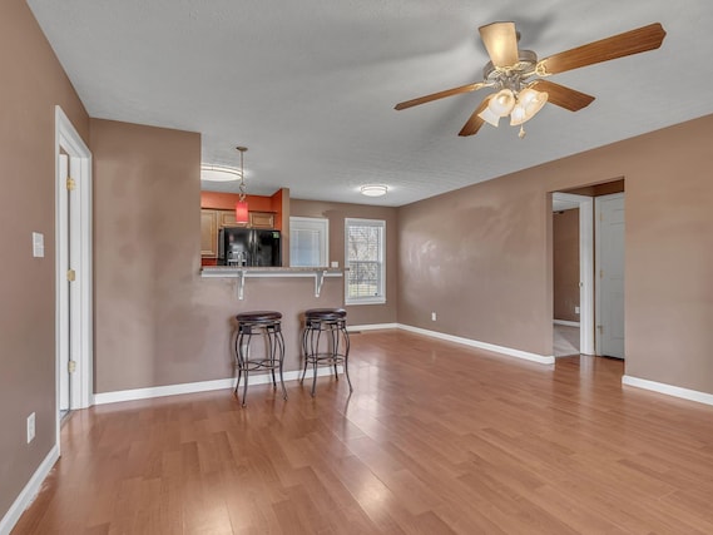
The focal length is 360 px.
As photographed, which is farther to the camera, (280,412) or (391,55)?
(280,412)

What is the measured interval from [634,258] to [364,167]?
3.03m

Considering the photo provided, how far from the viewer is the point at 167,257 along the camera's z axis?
10.4 feet

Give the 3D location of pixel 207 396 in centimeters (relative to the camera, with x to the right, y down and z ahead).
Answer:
(-136, 117, 318)

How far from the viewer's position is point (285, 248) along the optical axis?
5.68m

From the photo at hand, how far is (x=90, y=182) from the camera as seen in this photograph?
9.46ft

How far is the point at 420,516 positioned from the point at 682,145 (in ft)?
12.6

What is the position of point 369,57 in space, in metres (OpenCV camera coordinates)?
(0.07, -1.28, 2.18)

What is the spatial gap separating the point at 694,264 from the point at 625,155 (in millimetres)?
1214

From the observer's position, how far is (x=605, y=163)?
154 inches

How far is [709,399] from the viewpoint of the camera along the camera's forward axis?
3.17 metres

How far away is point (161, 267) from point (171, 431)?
1.43 metres

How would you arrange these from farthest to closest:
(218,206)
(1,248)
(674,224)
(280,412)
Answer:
1. (218,206)
2. (674,224)
3. (280,412)
4. (1,248)

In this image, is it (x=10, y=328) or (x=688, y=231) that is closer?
(x=10, y=328)

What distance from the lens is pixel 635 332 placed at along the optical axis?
3.69 m

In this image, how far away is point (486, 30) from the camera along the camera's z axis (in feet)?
5.70

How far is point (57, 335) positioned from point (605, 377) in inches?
195

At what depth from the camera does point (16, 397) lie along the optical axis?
160 centimetres

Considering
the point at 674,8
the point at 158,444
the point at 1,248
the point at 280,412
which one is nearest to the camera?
the point at 1,248

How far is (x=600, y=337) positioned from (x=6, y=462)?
5.99m

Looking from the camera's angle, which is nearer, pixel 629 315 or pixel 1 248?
pixel 1 248

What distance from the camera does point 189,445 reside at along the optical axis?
2275mm

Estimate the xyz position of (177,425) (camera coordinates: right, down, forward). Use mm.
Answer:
(-1321, 1159, 2566)
